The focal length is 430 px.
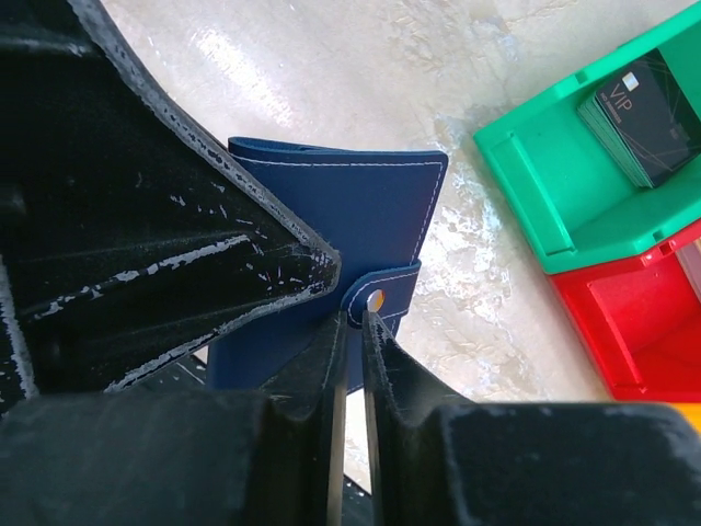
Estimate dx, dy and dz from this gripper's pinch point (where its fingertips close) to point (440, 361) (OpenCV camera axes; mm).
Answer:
(69, 58, 210)

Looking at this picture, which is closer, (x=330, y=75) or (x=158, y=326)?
(x=158, y=326)

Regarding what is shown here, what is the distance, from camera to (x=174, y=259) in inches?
3.48

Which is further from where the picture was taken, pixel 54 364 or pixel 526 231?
pixel 526 231

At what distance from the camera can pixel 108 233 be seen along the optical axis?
0.082 meters

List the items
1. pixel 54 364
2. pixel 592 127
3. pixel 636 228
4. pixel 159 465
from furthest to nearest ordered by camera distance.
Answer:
pixel 592 127 → pixel 636 228 → pixel 54 364 → pixel 159 465

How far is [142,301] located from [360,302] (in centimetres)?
7.1

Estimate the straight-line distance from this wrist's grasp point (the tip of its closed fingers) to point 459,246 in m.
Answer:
0.217

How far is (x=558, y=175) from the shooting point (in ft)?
1.125

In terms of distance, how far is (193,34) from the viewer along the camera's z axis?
12.25 inches

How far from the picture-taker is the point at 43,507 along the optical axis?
2.9 cm

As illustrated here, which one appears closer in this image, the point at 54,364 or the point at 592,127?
the point at 54,364

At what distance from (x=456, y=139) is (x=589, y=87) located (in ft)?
0.347

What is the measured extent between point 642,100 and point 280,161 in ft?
1.043

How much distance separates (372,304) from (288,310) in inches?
1.22

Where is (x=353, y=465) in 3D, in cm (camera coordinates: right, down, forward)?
(-0.5, 16.7, 36.6)

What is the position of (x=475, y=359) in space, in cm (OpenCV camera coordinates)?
(9.8, 7.6, 36.1)

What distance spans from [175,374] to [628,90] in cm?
40.3

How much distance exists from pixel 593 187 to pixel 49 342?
0.372 meters

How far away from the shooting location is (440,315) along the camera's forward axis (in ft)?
1.161

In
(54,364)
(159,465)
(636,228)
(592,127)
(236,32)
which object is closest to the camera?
(159,465)

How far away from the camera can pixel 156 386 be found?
0.341m

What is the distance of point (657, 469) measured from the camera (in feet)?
0.099

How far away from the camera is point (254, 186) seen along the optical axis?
94 millimetres

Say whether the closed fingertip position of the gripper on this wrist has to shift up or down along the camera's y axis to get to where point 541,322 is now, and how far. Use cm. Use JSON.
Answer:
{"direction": "down", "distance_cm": 2.7}

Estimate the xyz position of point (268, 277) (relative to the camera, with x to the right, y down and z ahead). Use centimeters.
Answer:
(-2.3, 0.2, 11.1)

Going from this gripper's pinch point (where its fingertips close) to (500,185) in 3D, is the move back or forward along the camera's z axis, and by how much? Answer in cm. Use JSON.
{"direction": "forward", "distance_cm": 16.6}
